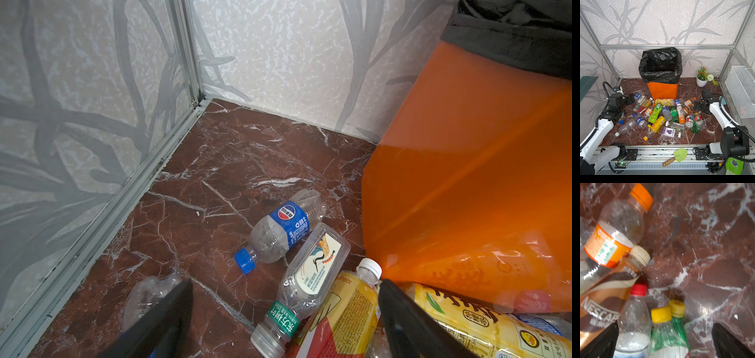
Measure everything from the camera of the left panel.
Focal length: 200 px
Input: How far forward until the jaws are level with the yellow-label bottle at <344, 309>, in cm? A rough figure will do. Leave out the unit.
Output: 8
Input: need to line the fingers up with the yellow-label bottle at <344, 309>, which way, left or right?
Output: right
